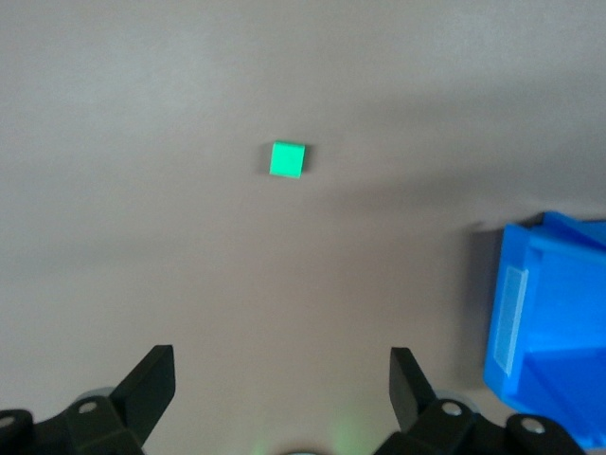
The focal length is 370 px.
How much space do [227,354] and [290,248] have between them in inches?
7.59

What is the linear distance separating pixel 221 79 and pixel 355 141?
0.558 feet

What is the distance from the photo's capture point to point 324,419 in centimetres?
58.0

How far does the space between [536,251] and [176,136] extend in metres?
0.44

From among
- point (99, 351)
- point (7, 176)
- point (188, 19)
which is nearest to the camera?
point (188, 19)

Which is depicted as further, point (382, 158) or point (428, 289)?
point (428, 289)

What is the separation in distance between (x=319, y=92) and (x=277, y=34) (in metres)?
0.08

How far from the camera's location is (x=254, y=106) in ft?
1.39

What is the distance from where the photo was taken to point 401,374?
0.430 ft

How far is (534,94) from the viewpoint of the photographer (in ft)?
1.39

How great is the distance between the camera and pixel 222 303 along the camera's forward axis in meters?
0.51

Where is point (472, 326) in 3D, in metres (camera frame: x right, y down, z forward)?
(0.239, 0.136, 0.523)

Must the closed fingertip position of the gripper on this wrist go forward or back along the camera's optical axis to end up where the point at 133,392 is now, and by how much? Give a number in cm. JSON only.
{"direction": "back", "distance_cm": 4.8}

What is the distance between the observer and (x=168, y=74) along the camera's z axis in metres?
0.41

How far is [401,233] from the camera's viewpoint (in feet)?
1.56

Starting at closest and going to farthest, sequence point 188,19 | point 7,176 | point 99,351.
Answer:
point 188,19
point 7,176
point 99,351

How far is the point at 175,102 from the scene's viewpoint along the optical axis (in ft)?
1.38

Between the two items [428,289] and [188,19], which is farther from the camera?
[428,289]

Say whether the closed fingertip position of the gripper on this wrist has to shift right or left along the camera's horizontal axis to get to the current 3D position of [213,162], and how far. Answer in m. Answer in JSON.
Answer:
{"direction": "left", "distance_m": 0.102}

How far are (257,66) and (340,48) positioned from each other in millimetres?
95

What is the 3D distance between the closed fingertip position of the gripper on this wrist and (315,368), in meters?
0.41

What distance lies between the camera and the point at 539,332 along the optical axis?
0.54 m

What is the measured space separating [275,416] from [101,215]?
39.4 centimetres

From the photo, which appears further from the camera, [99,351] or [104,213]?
[99,351]

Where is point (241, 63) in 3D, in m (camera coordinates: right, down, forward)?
(-0.072, -0.187, 0.409)

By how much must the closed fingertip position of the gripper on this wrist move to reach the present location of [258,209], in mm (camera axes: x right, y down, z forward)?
(-50, -91, 299)

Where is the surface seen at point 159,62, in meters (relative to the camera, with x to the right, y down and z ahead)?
(-0.164, -0.189, 0.408)
